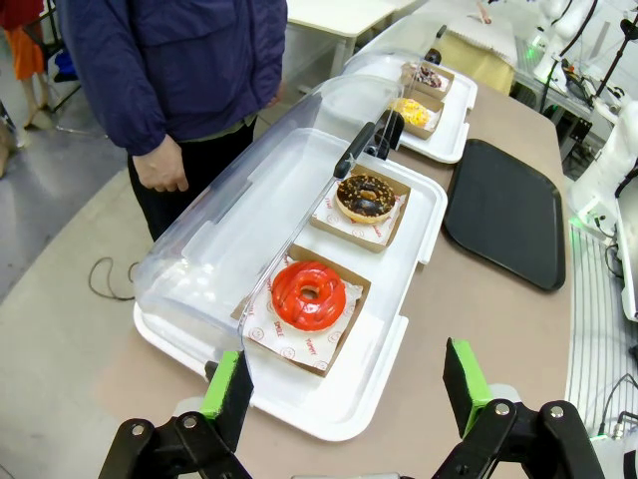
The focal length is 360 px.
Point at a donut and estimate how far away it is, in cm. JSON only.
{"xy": [309, 291], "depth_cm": 44.1}
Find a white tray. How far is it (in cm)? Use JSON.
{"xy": [333, 406], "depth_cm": 38.6}
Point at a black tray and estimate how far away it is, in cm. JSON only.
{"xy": [503, 215], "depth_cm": 63.2}
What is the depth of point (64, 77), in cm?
151.9
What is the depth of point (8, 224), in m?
1.394
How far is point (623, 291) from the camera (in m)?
0.719
